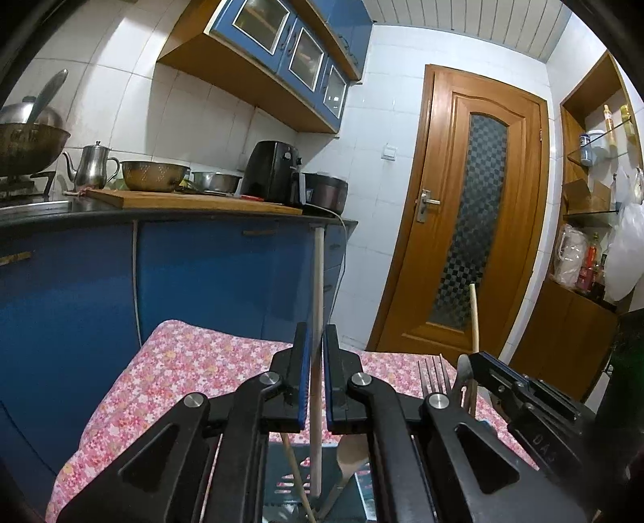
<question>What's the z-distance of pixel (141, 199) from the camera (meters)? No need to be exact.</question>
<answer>0.32 m.</answer>
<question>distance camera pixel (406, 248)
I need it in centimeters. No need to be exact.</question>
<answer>132 cm.</answer>
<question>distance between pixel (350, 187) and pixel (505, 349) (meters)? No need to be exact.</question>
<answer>1.41 m.</answer>
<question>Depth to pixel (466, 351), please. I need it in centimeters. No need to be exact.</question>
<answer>127 cm.</answer>
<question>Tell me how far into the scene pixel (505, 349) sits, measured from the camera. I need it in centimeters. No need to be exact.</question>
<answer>116 cm.</answer>
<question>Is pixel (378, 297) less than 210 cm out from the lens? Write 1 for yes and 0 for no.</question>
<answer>1</answer>
